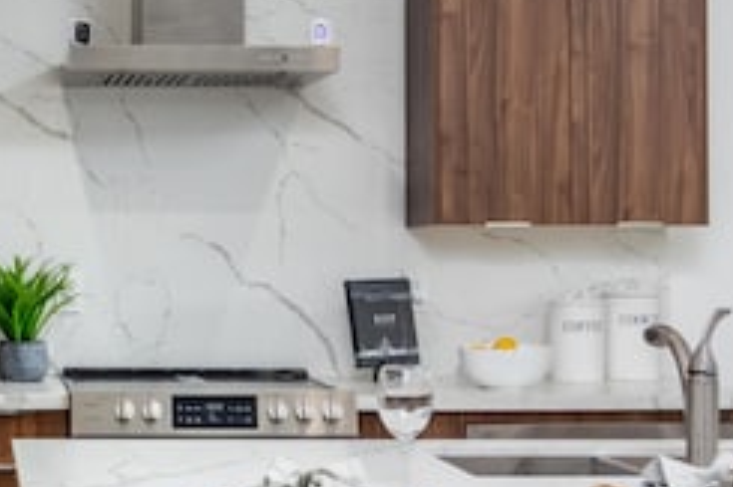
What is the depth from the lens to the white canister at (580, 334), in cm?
456.2
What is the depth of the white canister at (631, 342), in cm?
454.7
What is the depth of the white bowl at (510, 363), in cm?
433.6
